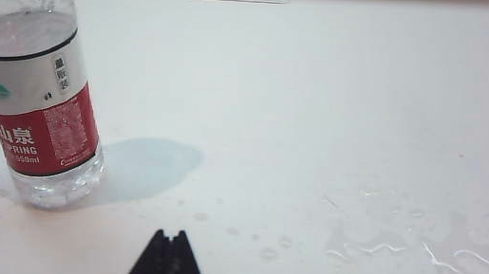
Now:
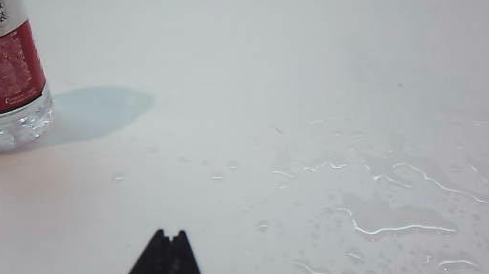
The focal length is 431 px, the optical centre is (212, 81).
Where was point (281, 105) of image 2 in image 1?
[334, 172]
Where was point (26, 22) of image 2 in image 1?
[85, 85]
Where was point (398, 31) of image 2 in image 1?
[457, 89]
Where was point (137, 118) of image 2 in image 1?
[185, 177]
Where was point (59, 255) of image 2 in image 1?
out of view
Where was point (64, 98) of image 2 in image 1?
[114, 149]
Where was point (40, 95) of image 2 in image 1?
[93, 155]
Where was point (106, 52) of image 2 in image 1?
[155, 99]
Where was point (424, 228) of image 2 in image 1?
out of view
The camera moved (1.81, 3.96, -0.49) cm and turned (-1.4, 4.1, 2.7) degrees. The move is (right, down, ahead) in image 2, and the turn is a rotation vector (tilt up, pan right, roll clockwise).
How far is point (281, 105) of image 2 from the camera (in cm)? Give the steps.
Same point in image 1: (334, 172)
Lens distortion: small
With the camera's turn undone = (334, 172) rotated by (1.4, -4.1, -2.7) degrees = (305, 155)
Parallax in y = 155 - 105 = 50 px
Pixels from centre = 155 - 81 = 74 px
Depth = (focal length * move down - pixels from centre * move ahead) / parallax = (431 * 3.96 - 74 * (-0.49)) / 50 = (1706.76 - (-36.26)) / 50 = 1743.02 / 50 = 34.9 cm
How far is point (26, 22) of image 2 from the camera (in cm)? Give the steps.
Same point in image 1: (85, 85)
Lens distortion: small
With the camera's turn undone = (85, 85) rotated by (1.4, -4.1, -2.7) degrees = (51, 81)
Parallax in y = 81 - 22 = 59 px
Pixels from centre = 81 - 81 = 0 px
Depth = (focal length * move down - pixels from centre * move ahead) / parallax = (431 * 3.96 - 0 * (-0.49)) / 59 = (1706.76 - 0) / 59 = 1706.76 / 59 = 28.9 cm
